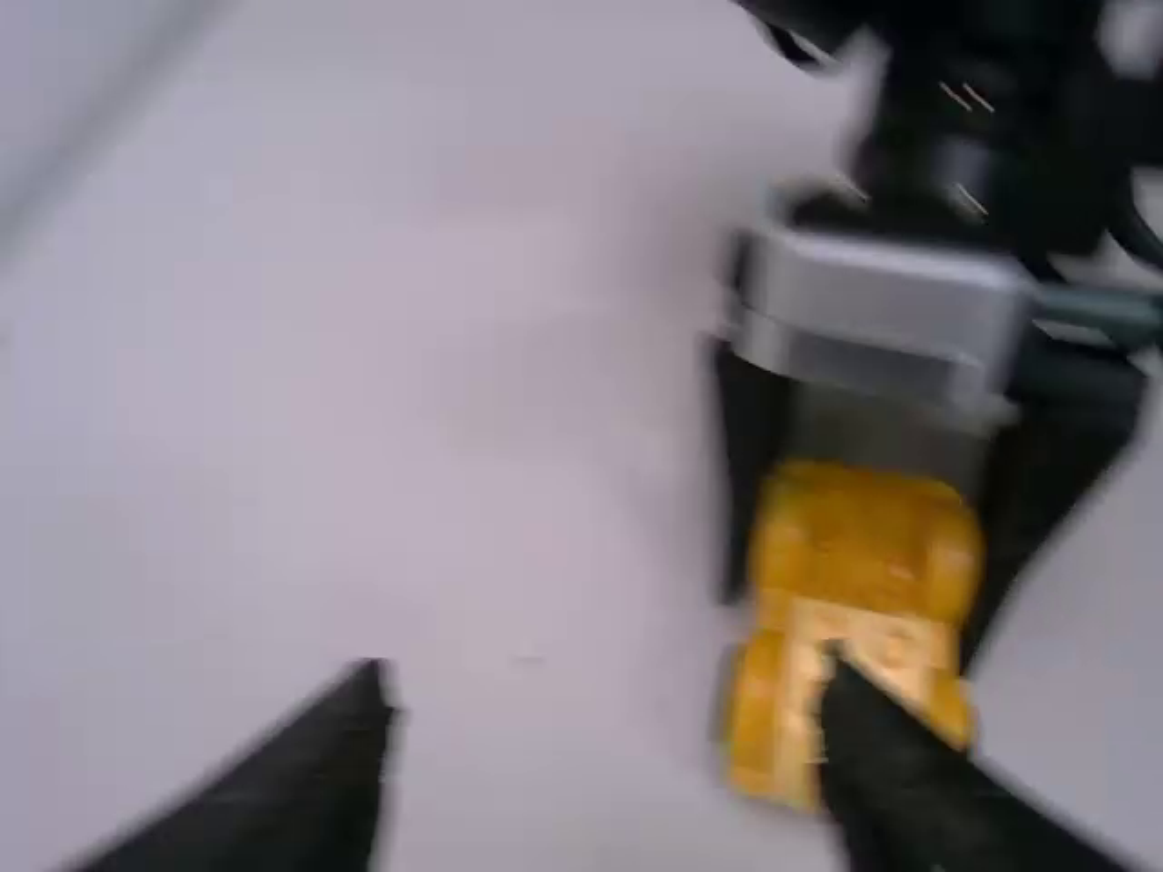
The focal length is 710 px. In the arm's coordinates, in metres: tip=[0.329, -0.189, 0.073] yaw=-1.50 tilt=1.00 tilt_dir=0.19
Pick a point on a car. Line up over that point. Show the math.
Car: pixel (854, 636)
Where the gripper would land: (678, 778)
Error right in the picture ≈ 0.046 m
Error up in the picture ≈ 0.026 m
Picture right, in the arm's axes = (cos(yaw), sin(yaw)) = (cos(-1.50), sin(-1.50)) = (0.071, -0.997)
Picture up, in the arm's axes = (-sin(yaw), cos(yaw)) = (0.997, 0.071)
Move = error right × picture right + error up × picture up = 0.046 × (0.071, -0.997) + 0.026 × (0.997, 0.071) = (0.029, -0.044) m
New position = tip + move = (0.329, -0.189) + (0.029, -0.044) = (0.358, -0.233) m
Distance to move = √(0.029² + (-0.044)²) = 0.053 m
Lined up before moving (within 0.02 m)? 0.053 ≥ 0.02, so no
